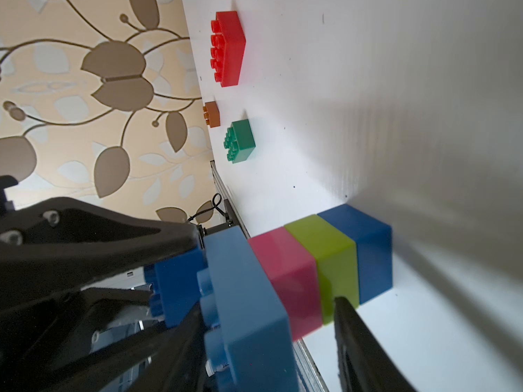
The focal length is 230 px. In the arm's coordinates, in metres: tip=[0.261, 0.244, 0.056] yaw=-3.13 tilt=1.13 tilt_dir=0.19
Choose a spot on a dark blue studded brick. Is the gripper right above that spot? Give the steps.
Dark blue studded brick: pixel (175, 283)
Where the gripper would land: (370, 263)
Gap right in the image ≈ -0.036 m
Gap up in the image ≈ -0.009 m
Image right, in the arm's axes = (cos(yaw), sin(yaw)) = (cos(-3.13), sin(-3.13)) = (-1.000, -0.012)
Image up, in the arm's axes = (-sin(yaw), cos(yaw)) = (0.012, -1.000)
Move = gap right × image right + gap up × image up = -0.036 × (-1.000, -0.012) + (-0.009) × (0.012, -1.000) = (0.036, 0.009) m
New position = tip + move = (0.261, 0.244) + (0.036, 0.009) = (0.297, 0.253) m
Distance to move = √(0.036² + 0.009²) = 0.037 m
Lined up (within 0.02 m)? 0.037 ≥ 0.02, so no
